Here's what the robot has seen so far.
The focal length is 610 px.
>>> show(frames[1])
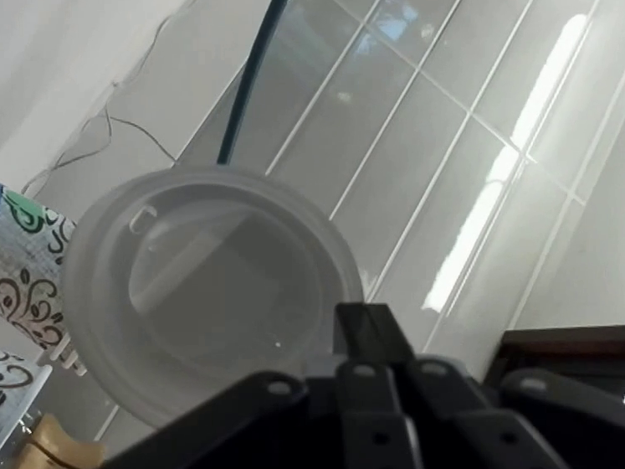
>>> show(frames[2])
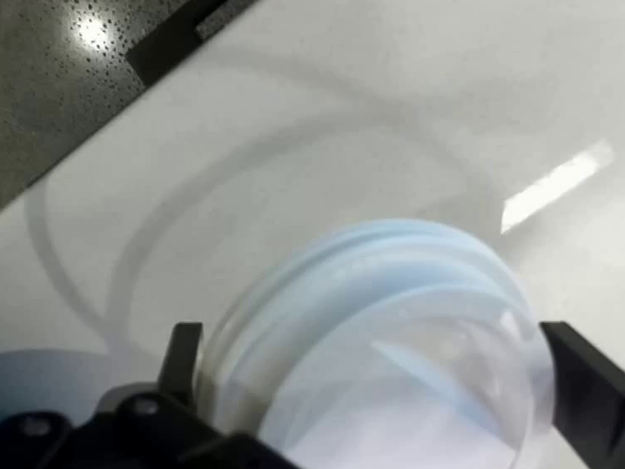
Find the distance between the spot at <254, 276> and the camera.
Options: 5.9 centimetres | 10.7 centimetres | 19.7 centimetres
19.7 centimetres
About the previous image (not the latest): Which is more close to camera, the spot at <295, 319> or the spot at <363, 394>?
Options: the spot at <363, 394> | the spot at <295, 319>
the spot at <363, 394>
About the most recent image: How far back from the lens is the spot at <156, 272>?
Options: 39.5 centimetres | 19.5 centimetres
19.5 centimetres
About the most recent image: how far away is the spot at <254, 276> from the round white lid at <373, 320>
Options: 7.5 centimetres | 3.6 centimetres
7.5 centimetres
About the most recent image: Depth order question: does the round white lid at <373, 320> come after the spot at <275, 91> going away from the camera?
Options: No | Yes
No
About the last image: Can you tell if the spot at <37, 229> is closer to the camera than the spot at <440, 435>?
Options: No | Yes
No
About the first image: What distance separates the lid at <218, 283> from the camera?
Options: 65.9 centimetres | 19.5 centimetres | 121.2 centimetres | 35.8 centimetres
19.5 centimetres
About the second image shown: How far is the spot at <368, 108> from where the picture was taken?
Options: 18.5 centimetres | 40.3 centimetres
18.5 centimetres
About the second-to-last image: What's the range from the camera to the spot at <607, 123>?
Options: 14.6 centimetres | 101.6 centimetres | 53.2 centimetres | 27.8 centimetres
101.6 centimetres
